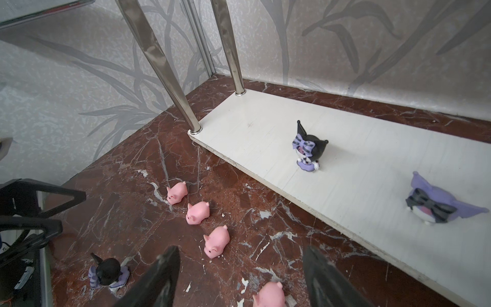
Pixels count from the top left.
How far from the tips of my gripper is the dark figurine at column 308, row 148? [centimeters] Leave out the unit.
16.7
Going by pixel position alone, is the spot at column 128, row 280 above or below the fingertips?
below
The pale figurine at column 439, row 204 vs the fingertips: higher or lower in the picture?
higher
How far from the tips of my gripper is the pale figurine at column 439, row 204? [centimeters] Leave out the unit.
20.2
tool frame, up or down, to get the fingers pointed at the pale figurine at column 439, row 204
down
